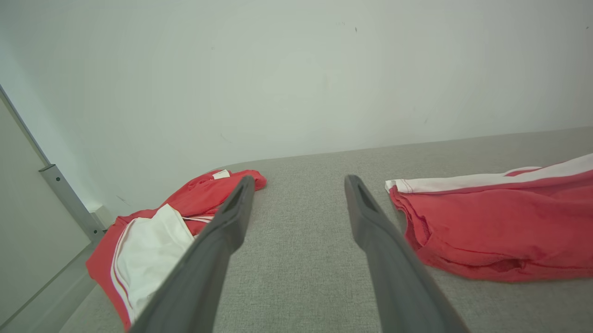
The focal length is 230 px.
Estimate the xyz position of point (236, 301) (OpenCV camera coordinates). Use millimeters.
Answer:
(-62, 131, 229)

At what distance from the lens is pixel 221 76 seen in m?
0.613

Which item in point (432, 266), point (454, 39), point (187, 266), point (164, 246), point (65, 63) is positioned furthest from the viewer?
point (65, 63)

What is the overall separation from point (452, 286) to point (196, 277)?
0.236 m

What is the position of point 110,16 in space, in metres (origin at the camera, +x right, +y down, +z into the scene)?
(-0.495, -0.427, 0.560)

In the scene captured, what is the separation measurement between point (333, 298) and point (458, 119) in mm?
647

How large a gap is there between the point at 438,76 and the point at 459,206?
1.554 ft

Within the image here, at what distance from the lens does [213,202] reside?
34.4cm

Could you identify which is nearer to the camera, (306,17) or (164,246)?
(164,246)

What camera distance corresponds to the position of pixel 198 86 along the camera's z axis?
2.066 ft

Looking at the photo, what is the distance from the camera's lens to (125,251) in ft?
0.834

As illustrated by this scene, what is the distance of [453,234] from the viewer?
0.224 metres

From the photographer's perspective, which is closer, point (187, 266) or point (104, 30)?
point (187, 266)

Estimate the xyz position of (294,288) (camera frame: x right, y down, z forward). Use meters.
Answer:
(-0.002, 0.116, 0.229)

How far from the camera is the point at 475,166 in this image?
1.152ft

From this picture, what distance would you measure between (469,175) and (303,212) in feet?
0.818

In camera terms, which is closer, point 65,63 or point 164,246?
point 164,246

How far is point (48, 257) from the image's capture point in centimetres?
67.3

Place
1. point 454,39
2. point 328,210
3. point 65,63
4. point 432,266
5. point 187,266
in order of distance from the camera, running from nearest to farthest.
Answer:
1. point 187,266
2. point 432,266
3. point 328,210
4. point 454,39
5. point 65,63

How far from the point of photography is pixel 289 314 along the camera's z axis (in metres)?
0.210

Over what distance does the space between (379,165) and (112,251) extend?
417 mm

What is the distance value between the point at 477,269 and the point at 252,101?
0.607m

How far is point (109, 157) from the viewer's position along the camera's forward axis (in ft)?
2.489
